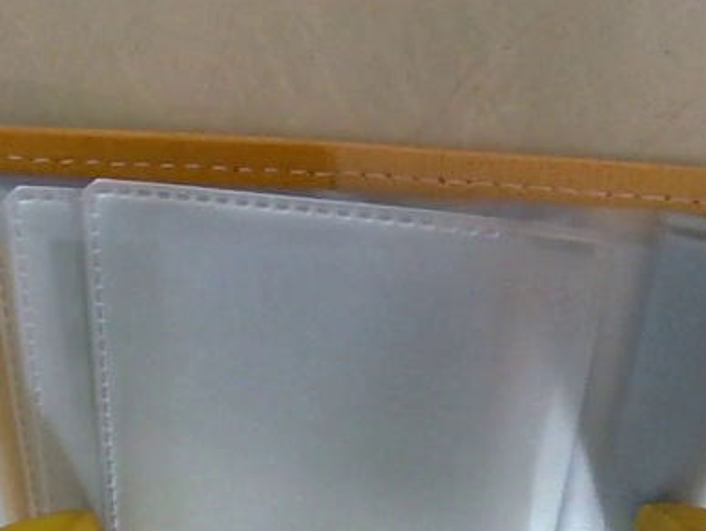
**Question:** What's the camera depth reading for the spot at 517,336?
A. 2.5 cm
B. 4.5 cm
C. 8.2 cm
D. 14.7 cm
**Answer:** C

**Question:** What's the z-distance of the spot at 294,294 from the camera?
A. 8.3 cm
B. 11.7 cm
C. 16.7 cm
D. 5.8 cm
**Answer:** A

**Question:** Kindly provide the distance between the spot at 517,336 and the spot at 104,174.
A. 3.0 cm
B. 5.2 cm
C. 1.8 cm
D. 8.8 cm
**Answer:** B

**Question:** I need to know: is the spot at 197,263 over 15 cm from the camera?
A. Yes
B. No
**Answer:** B

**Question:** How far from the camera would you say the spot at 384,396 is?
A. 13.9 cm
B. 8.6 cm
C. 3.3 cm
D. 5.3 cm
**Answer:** B

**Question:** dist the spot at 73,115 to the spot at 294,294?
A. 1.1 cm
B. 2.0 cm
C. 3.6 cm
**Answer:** C

